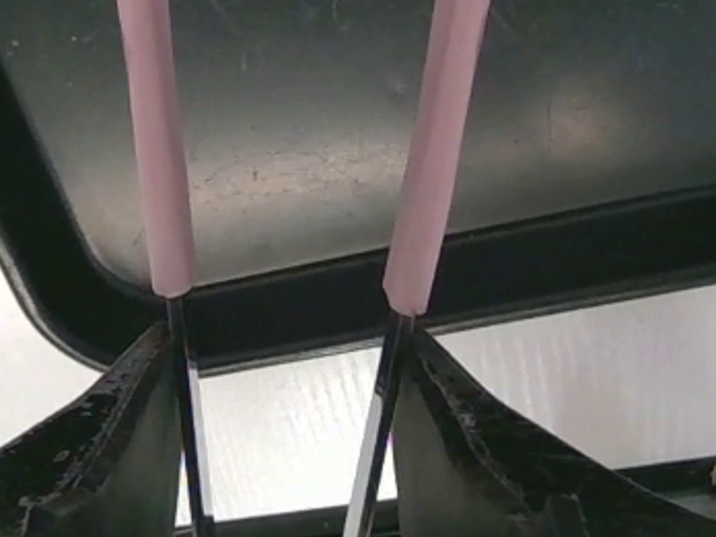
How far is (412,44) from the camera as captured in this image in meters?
0.233

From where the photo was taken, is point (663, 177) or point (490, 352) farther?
point (490, 352)

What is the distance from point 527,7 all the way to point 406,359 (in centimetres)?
13.2

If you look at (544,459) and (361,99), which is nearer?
(544,459)

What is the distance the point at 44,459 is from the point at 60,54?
169mm

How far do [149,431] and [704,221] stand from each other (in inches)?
7.89

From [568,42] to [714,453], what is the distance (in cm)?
16.6

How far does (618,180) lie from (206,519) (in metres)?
0.187

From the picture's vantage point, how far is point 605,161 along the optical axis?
0.254 meters

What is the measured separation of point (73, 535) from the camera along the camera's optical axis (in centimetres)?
6.9

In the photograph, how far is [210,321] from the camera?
0.269 meters

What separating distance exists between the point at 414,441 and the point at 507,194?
0.152m

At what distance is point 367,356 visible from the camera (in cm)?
29.1

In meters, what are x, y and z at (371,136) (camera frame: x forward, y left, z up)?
(0.247, -0.003, 0.037)

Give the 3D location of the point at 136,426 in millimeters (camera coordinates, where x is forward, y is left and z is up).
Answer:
(96, 24, -17)

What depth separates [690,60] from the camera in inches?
9.38

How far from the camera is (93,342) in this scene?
0.858ft

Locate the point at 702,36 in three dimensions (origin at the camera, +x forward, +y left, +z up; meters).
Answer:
(0.235, -0.089, 0.061)

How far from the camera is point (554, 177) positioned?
25.6cm

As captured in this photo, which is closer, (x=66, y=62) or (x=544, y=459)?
(x=544, y=459)

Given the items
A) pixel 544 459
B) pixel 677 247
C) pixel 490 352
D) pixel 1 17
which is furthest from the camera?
pixel 490 352

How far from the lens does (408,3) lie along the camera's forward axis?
0.744 feet

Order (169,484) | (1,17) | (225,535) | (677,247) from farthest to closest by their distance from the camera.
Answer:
(225,535), (677,247), (1,17), (169,484)
